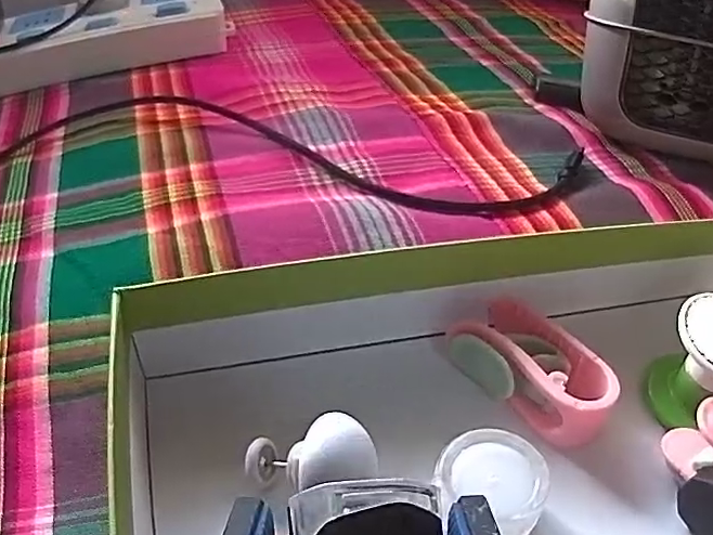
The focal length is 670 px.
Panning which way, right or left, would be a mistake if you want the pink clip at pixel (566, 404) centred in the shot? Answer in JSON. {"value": "left"}
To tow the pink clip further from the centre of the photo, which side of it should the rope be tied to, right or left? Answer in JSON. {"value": "right"}
